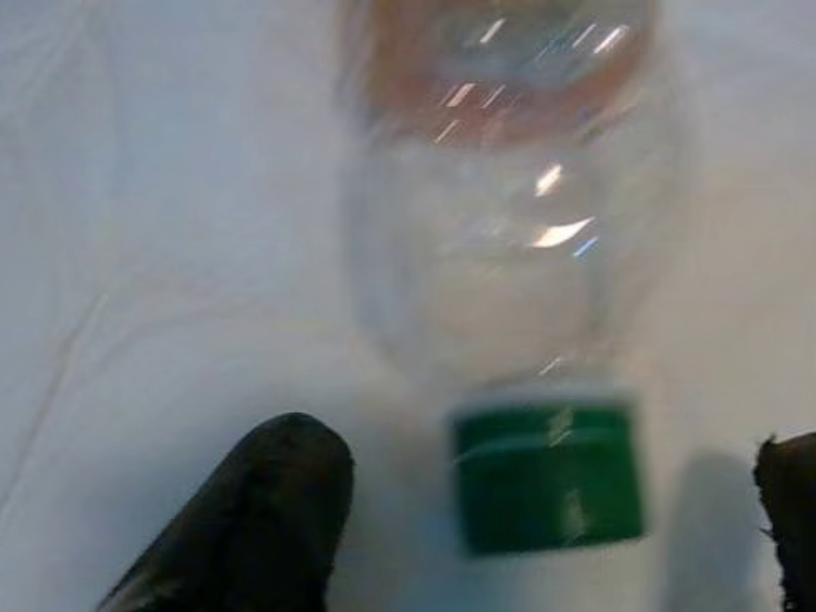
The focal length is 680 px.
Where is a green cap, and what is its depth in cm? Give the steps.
Position in the image: (545, 473)
Edge pixels: (458, 484), (635, 467)
Span in the image = √((635 − 458)² + (484 − 467)²) = 178 px
Physical span ≈ 2.8 cm
Depth = focal length × physical span / span in the image = 680 × 2.8 / 178 = 10.7 cm
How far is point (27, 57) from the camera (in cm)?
13.2
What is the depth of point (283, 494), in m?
0.079
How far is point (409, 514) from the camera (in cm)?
11.4
